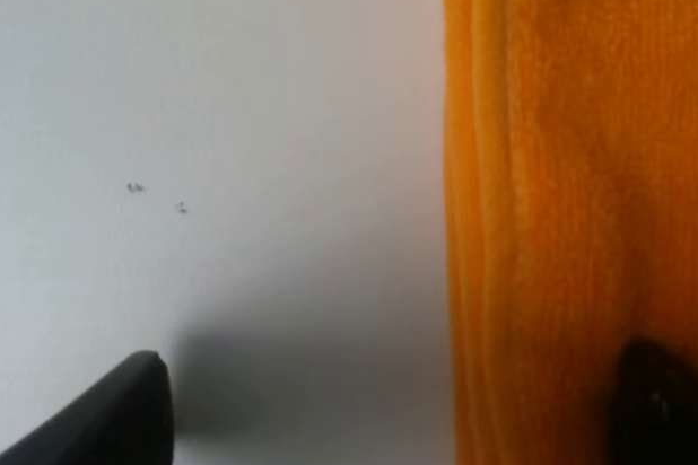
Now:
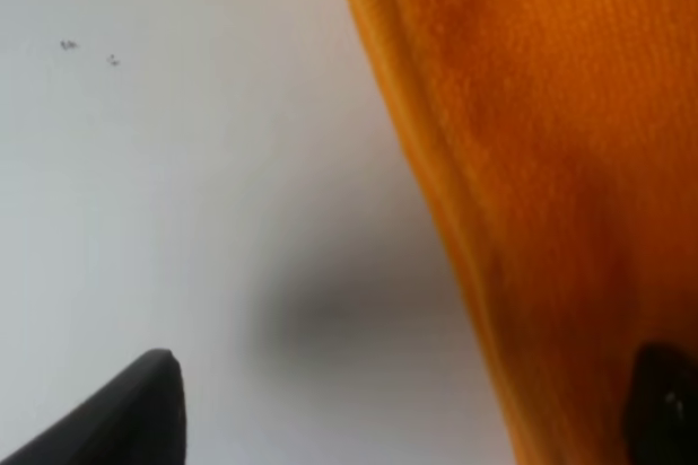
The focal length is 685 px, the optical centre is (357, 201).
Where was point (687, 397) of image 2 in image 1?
on the gripper
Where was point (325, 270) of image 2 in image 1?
[399, 447]
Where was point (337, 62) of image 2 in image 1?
[433, 228]
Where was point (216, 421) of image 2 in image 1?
out of view
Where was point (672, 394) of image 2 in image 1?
on the gripper
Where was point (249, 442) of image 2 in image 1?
out of view
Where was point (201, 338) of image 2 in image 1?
out of view
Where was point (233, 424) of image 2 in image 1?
out of view
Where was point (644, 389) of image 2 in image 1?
on the gripper
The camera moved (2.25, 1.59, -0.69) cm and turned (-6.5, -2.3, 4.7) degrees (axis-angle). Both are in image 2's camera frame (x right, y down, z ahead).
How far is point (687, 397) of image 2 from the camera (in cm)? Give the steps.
In image 1: it moves with the camera, so can't triangulate
Depth by eye ≈ 9.1 cm
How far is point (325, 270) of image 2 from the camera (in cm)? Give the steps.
In image 1: (399, 447)
Lens distortion: small
Without the rotation = (399, 447) rotated by (6.5, 2.3, -4.7) degrees = (441, 358)
Parallax in x = 441 - 325 = 116 px
Pixels from centre = 441 - 357 = 84 px
Depth = (focal length × move right - pixels from centre × move ahead) / parallax = (685 × 2.25 - 84 × (-0.69)) / 116 = (1541.25 - (-57.96)) / 116 = 1599.21 / 116 = 13.8 cm
